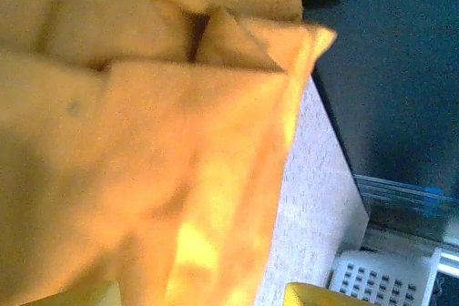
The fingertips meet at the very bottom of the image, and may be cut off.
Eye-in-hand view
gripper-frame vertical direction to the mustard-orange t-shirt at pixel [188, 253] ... down
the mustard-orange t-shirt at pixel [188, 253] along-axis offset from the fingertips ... 47 millimetres
